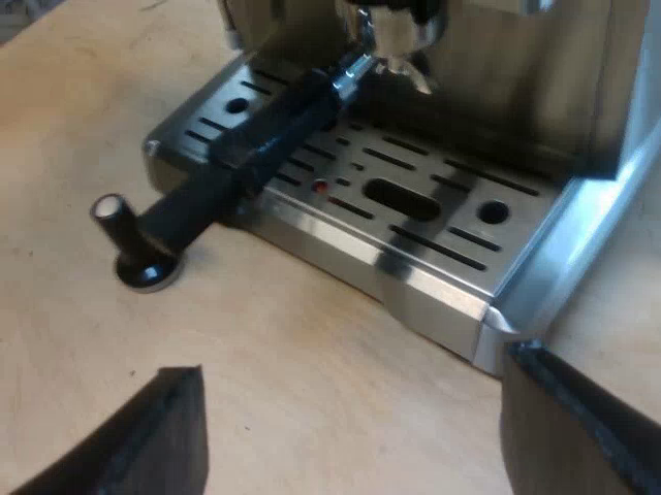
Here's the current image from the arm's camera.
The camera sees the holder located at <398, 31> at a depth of 31.1 cm.
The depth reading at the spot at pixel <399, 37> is 31.4 cm.
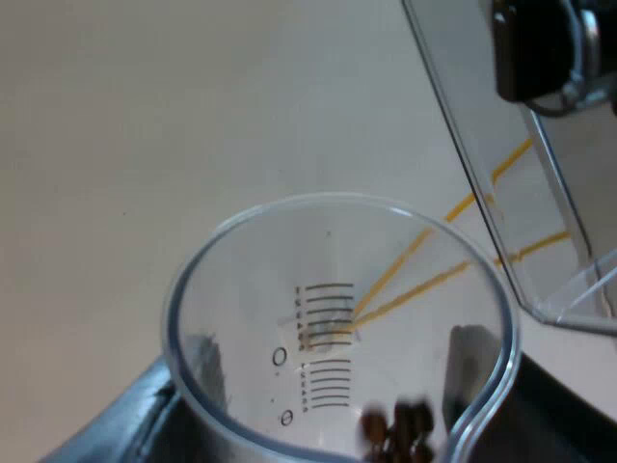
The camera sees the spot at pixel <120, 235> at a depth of 71.1 cm.
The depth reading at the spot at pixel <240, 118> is 79.5 cm.
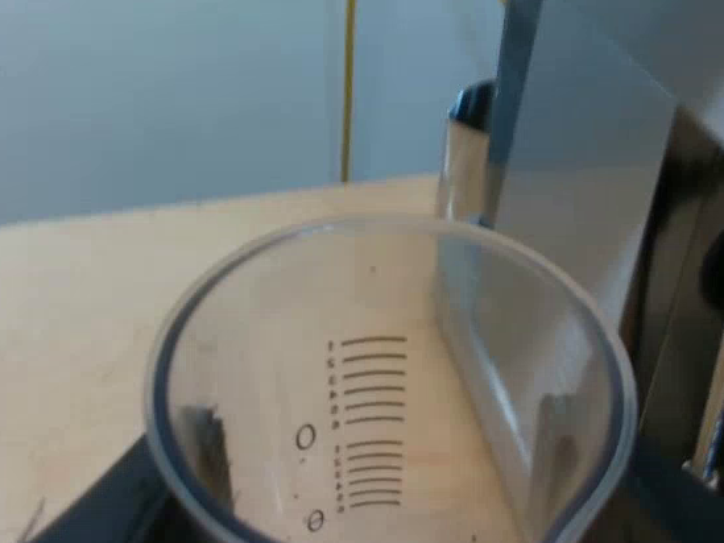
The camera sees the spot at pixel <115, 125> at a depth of 97.7 cm.
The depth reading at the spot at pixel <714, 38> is 20.9 cm.
